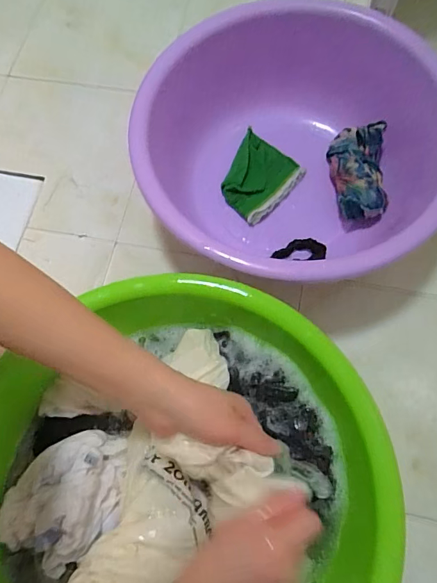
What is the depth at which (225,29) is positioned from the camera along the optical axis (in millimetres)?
619

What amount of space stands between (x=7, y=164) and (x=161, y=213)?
0.394 meters

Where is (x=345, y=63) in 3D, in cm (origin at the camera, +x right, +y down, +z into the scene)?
(18.7, -33.7, 63.5)

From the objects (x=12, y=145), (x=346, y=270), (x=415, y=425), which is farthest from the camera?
(x=12, y=145)

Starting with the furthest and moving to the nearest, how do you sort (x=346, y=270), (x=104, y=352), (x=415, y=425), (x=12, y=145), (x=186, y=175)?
(x=12, y=145)
(x=186, y=175)
(x=415, y=425)
(x=346, y=270)
(x=104, y=352)

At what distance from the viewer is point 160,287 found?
0.490m

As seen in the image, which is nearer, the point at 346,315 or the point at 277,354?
the point at 277,354

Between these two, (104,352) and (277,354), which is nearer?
(104,352)

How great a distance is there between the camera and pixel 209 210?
66.7 centimetres

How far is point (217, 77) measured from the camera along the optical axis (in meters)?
0.664

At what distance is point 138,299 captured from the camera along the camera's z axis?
49.4 centimetres

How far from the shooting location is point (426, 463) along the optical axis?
0.550m

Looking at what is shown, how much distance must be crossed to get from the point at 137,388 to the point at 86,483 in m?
0.163

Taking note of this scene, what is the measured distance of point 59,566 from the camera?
44.7 cm

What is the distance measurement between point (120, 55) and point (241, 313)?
1.949 ft

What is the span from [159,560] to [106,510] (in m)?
0.085

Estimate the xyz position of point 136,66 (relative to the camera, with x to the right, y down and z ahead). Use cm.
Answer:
(-14.8, -40.8, 78.0)

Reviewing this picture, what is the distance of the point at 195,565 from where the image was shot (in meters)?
0.381

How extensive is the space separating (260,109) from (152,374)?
513 mm

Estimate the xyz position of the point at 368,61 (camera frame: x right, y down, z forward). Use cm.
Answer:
(21.7, -33.4, 62.3)

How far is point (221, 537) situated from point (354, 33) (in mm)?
653

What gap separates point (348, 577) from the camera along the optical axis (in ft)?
1.527

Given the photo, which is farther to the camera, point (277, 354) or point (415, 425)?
point (415, 425)
